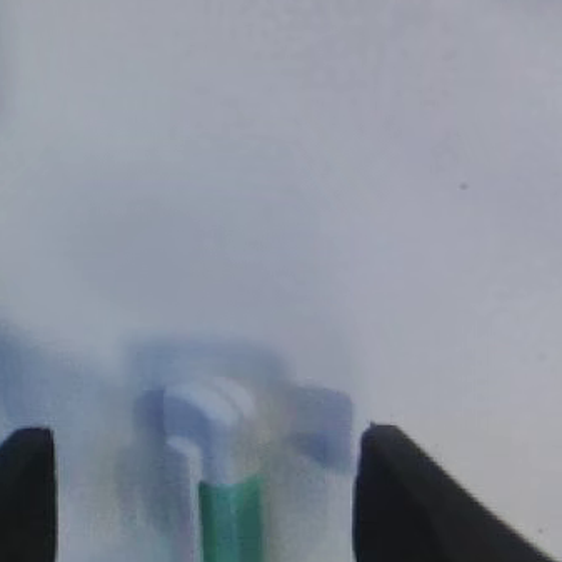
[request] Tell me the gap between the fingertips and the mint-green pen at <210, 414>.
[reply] Around 0.5 inches to the mint-green pen at <210, 414>.
